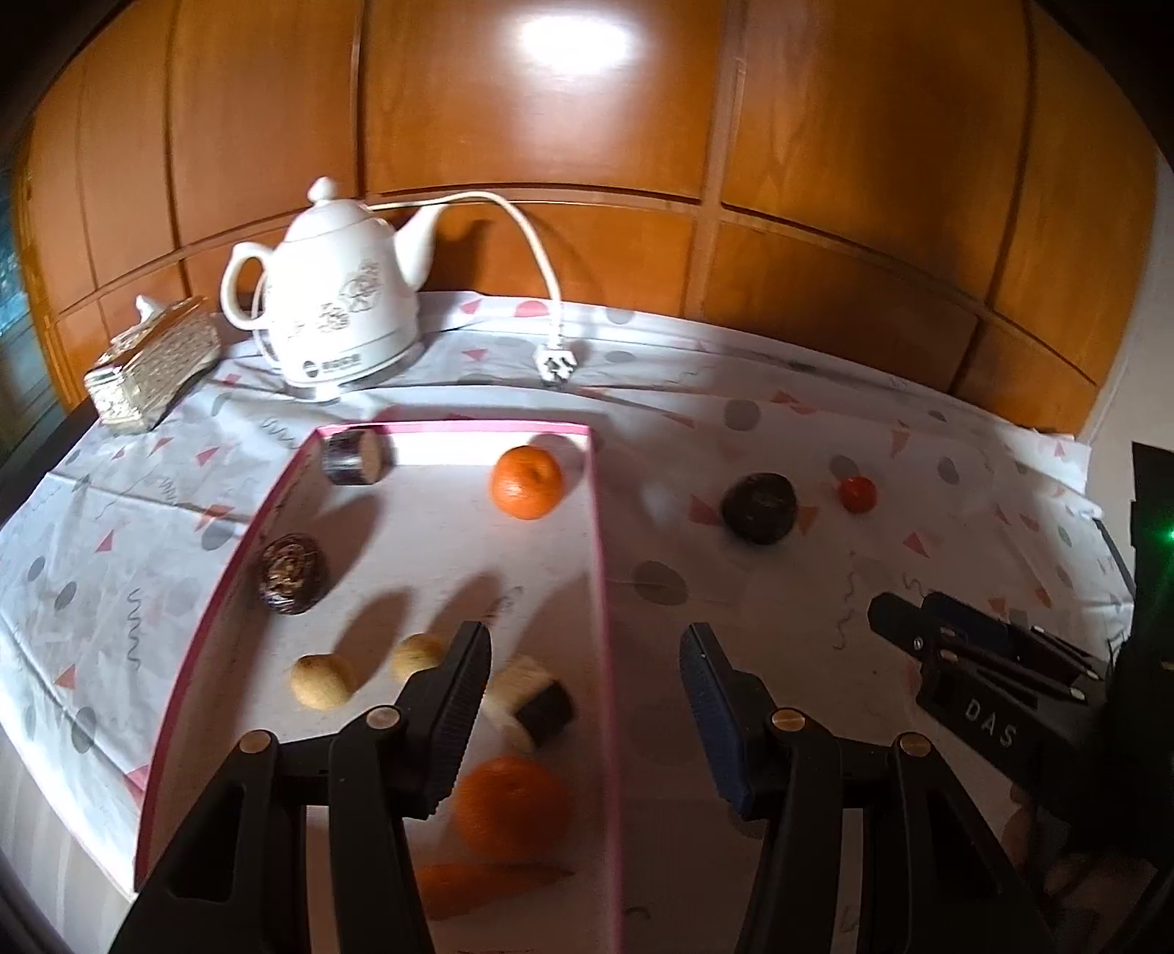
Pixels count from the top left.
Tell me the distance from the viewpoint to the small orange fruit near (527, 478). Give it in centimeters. 22.9 centimeters
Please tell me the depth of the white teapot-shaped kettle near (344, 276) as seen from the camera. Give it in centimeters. 29.1 centimeters
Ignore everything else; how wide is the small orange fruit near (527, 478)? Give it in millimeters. 38 millimeters
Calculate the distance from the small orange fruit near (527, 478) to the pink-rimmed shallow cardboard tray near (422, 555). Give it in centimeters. 6.9 centimeters
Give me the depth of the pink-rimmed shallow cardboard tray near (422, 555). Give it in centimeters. 22.6 centimeters
